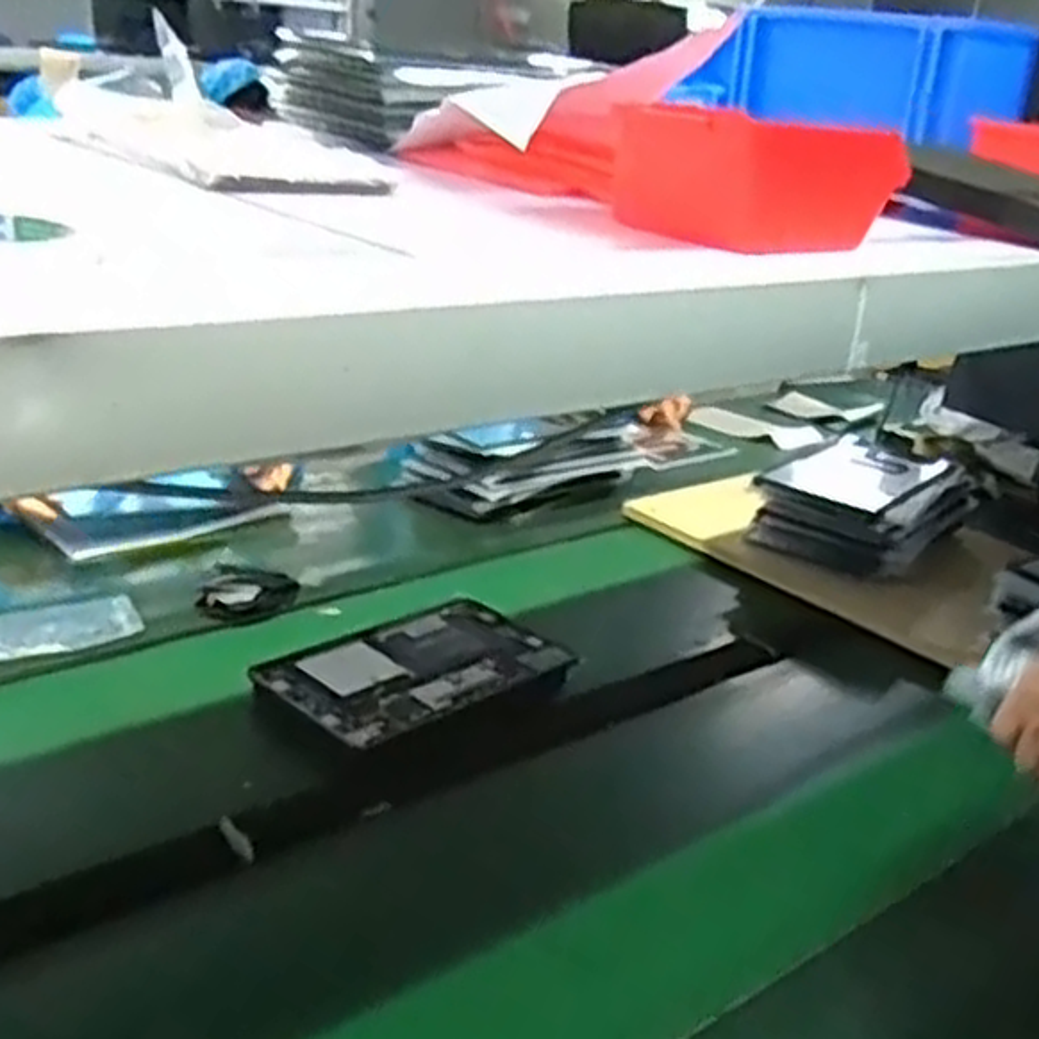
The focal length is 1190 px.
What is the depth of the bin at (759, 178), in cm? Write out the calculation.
Opposite edges: (615, 144), (907, 184)
Real span: about 16.9 cm
Apparent span = sqrt((907 - 615)^2 + (184 - 144)^2) = 295 px
Depth = focal length * real span / apparent span = 1190 * 16.9 / 295 = 68.2 cm
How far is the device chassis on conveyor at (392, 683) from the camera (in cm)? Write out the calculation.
Opposite edges: (249, 677), (576, 659)
Real span: about 29.6 cm
Apparent span = sqrt((576 - 249)^2 + (677 - 659)^2) = 327 px
Depth = focal length * real span / apparent span = 1190 * 29.6 / 327 = 107.7 cm
